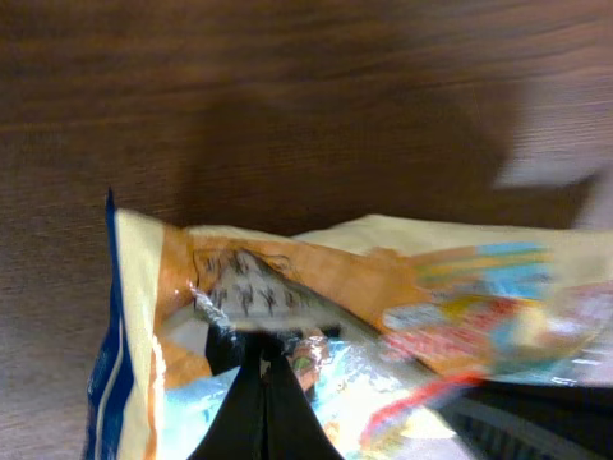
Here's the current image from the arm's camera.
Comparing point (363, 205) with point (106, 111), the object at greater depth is point (363, 205).
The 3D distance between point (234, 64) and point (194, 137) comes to 0.024 m.
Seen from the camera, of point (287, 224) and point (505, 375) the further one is point (505, 375).
